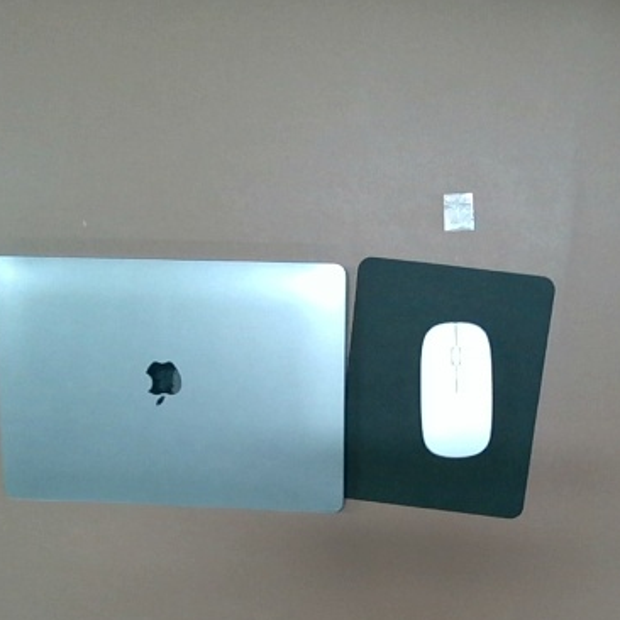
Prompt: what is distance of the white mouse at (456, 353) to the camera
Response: about 547 millimetres

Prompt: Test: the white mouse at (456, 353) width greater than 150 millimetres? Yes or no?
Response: no

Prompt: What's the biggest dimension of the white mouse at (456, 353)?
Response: about 114 millimetres

